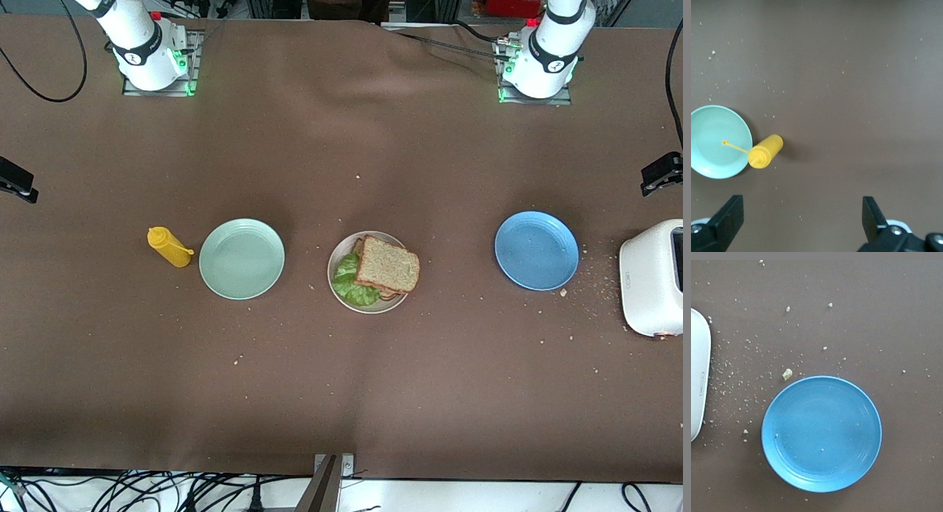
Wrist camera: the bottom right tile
- Give me the range from the camera to the blue plate seen at (x=821, y=432). Measure in inches. Number only.
= 21.6
- How broad is the blue plate seen at (x=821, y=432)? Measure in inches. Number only.
= 7.8
